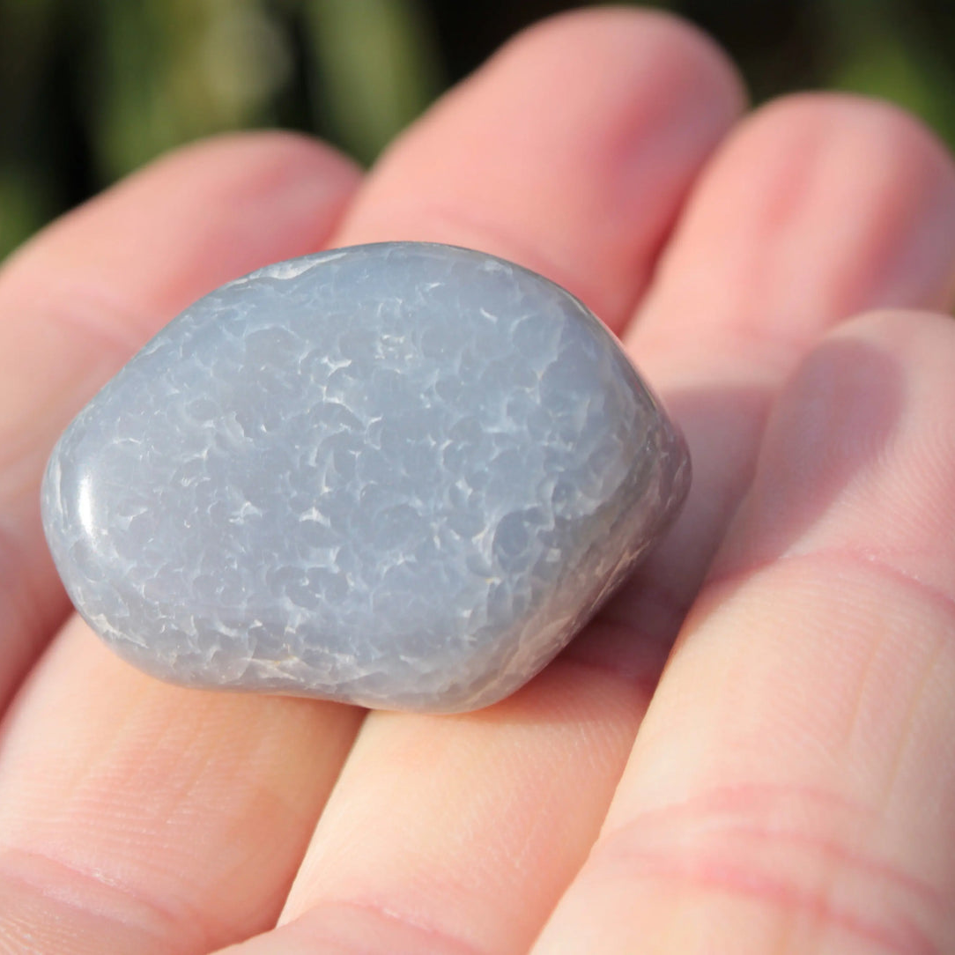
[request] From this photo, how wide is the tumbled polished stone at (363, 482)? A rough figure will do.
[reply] 3 cm
